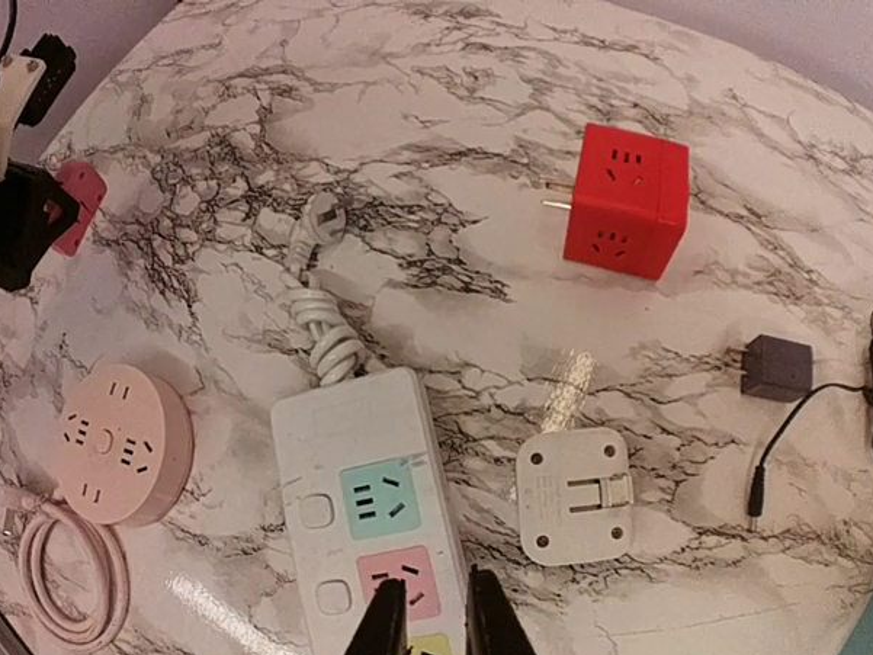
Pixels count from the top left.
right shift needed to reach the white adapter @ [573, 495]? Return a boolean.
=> true
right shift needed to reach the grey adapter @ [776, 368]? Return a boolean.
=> true
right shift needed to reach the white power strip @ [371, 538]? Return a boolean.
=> false
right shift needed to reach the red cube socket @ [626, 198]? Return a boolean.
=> true
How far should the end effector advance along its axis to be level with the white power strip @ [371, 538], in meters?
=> 0.095 m
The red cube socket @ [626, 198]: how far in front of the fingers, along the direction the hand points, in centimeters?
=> 16.9 cm
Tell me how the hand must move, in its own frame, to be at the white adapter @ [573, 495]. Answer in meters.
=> 0.070 m to the right, 0.074 m down and 0.107 m forward
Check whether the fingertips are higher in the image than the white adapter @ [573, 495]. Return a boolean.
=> false
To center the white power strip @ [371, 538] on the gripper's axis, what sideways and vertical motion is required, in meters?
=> 0.025 m to the left and 0.087 m down
